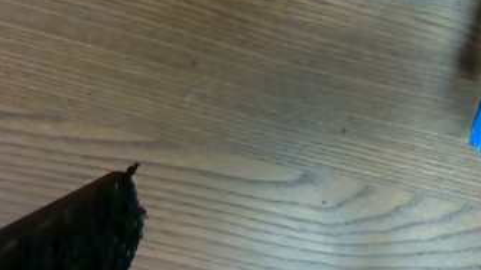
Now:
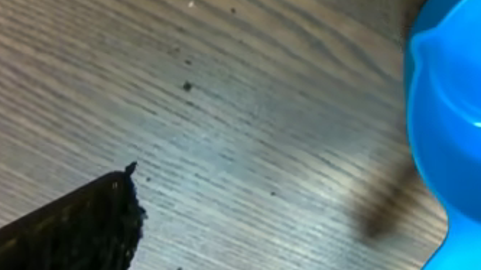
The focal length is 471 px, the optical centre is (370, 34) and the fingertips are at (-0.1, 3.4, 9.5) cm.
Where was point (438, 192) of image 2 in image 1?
out of view
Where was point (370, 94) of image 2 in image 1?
out of view
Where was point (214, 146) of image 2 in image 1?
[348, 29]
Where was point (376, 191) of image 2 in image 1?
[463, 33]
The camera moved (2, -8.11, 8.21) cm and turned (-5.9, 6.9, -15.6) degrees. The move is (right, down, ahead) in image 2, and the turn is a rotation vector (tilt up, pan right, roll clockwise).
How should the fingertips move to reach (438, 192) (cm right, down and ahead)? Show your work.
Same point in image 1: out of view, so can't triangulate
Depth ≈ 13.4 cm
Right of the camera = (x - centre x) × depth / focal length = (438 - 370) × 13.4 / 471 = 1.9 cm
Down from the camera = (y - centre y) × depth / focal length = (192 - 34) × 13.4 / 471 = 4.5 cm
From the fingertips = (right, down, depth) - fingertips = (1.9, 4.5, 13.4) - (-0.1, 3.4, 9.5) = (2.0, 1.1, 3.9) cm
Would closing now pinch that exact spot? no
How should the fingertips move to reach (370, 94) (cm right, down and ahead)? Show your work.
Same point in image 1: out of view, so can't triangulate
Depth ≈ 17.7 cm
Right of the camera = (x - centre x) × depth / focal length = (370 - 370) × 17.7 / 471 = 0.0 cm
Down from the camera = (y - centre y) × depth / focal length = (94 - 34) × 17.7 / 471 = 2.3 cm
From the fingertips = (right, down, depth) - fingertips = (0.0, 2.3, 17.7) - (-0.1, 3.4, 9.5) = (0.1, -1.1, 8.2) cm
Would closing now pinch that exact spot? no
